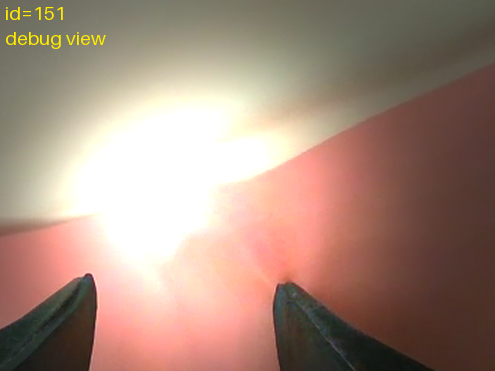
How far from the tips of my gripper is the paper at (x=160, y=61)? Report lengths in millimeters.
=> 69
